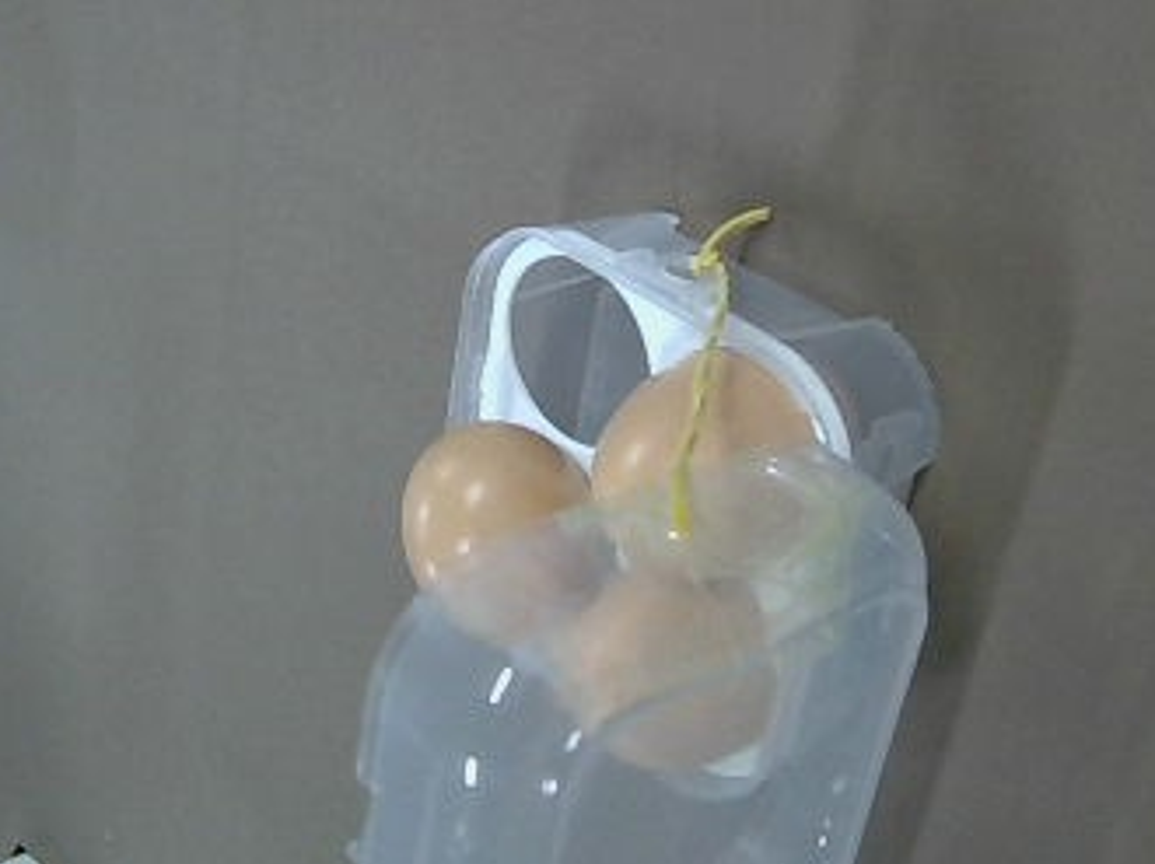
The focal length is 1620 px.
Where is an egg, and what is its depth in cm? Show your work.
Pixel: (670, 655)
Edges: (659, 575), (659, 771)
Apparent size = 771 − 575 = 196 px
Real size ≈ 2.8 cm
Distance = focal length × real size ÷ apparent size = 1620 × 2.8 ÷ 196 = 23.1 cm
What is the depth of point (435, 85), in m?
0.41
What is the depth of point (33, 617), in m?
0.67
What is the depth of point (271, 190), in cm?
47.6
